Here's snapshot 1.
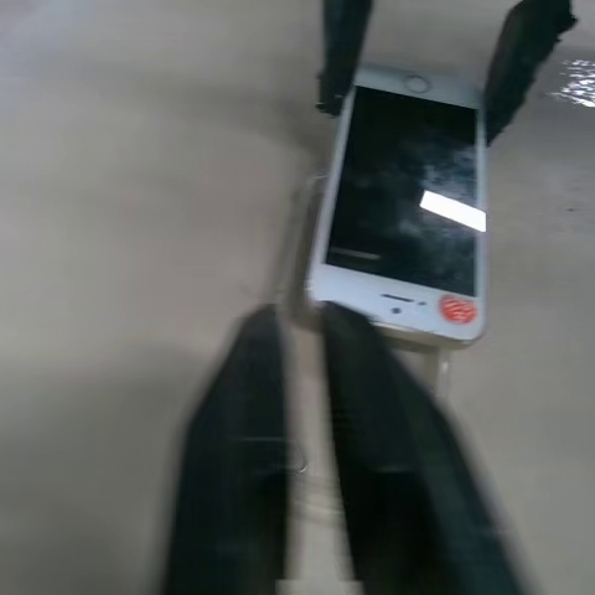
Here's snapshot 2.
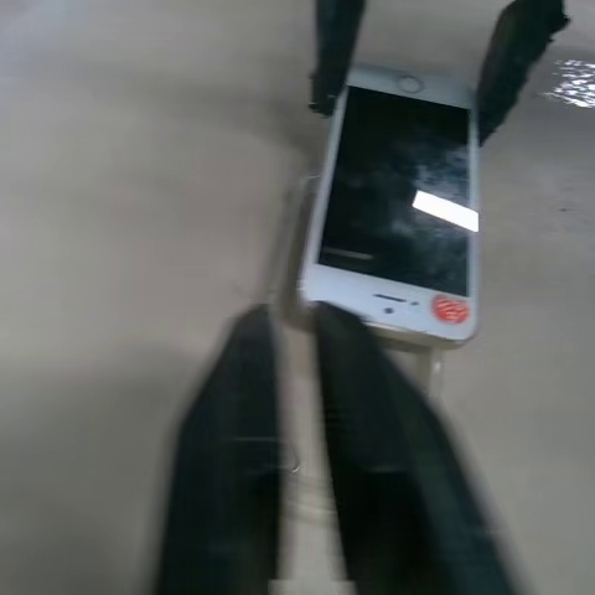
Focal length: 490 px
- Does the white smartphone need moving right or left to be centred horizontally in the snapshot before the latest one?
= left
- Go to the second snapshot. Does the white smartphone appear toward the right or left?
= right
